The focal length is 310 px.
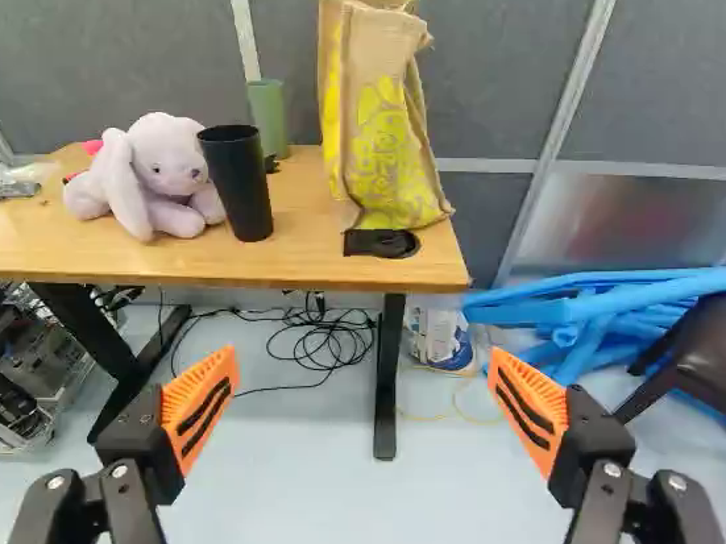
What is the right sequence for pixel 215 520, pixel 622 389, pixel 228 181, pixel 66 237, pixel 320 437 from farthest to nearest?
pixel 622 389 → pixel 320 437 → pixel 215 520 → pixel 66 237 → pixel 228 181

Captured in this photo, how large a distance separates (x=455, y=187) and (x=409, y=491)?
916 mm

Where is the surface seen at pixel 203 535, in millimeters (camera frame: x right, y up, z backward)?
(-399, -660, -740)

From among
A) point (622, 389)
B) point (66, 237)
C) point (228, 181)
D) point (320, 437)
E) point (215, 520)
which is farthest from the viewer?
point (622, 389)

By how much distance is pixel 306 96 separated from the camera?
0.903 m

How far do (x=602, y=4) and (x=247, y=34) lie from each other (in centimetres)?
85.6

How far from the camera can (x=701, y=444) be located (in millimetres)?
922

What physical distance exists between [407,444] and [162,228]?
851 mm

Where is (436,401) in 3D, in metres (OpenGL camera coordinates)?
(0.246, -0.434, -1.034)

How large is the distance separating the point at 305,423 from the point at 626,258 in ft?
4.356

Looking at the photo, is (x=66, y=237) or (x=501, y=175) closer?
(x=66, y=237)

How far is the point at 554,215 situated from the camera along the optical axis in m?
1.099

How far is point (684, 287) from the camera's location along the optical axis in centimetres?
82.5

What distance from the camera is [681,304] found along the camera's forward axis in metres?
1.140

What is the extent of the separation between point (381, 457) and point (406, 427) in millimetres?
129

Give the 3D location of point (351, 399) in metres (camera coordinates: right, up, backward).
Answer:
(-0.041, -0.433, -1.041)

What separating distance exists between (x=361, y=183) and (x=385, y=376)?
2.248 ft

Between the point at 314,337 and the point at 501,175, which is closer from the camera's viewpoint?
the point at 501,175

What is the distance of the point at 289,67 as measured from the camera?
86.5 centimetres

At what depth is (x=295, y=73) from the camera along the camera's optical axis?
0.872m

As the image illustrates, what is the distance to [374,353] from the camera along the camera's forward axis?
1.193 metres

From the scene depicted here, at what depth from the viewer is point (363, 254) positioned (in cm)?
51.2

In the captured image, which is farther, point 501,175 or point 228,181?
point 501,175
